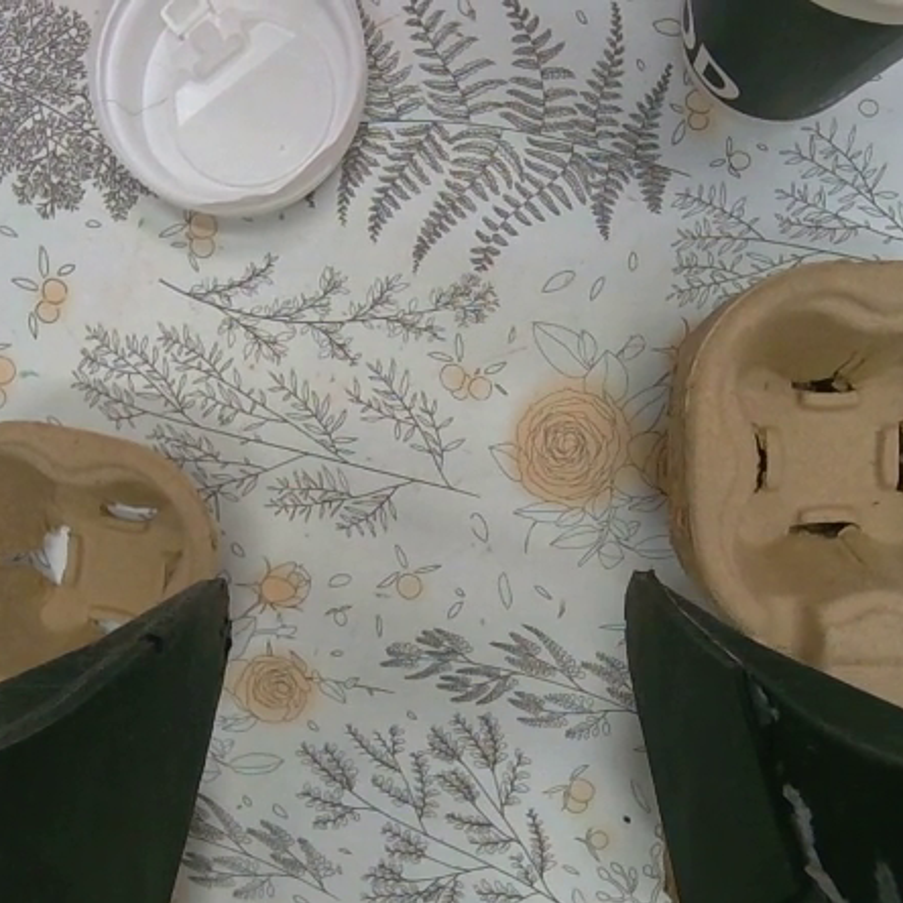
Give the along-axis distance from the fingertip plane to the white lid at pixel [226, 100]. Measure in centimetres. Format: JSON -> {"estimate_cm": 19.5}
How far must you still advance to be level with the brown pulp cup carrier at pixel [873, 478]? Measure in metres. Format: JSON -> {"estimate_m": 0.085}
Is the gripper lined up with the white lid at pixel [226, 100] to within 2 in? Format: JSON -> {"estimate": false}
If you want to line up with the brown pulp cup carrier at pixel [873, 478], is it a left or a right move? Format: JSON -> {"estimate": "right"}
